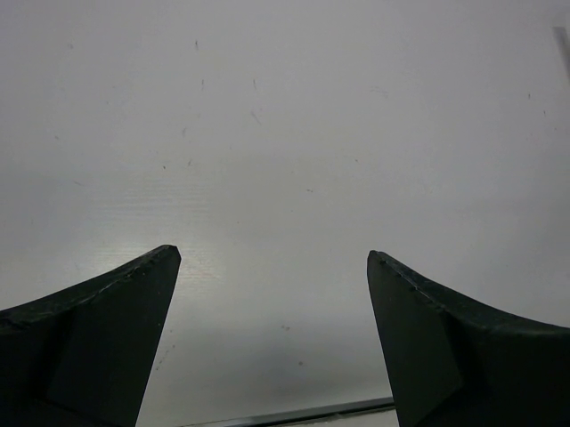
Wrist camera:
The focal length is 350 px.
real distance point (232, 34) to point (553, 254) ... 528 mm
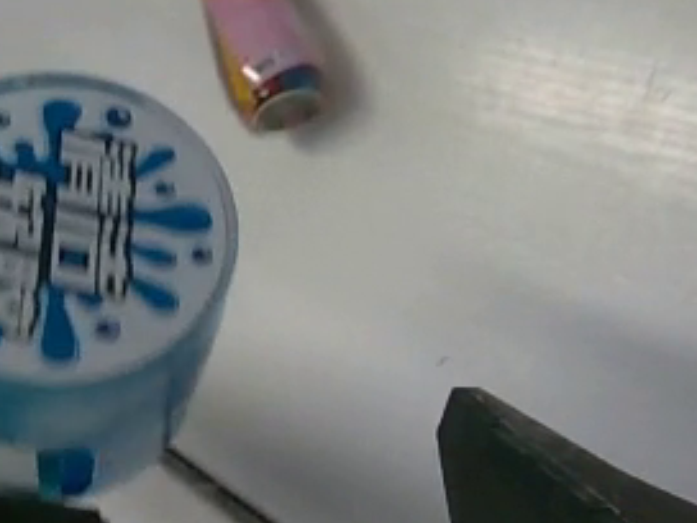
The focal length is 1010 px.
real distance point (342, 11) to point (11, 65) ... 264 mm
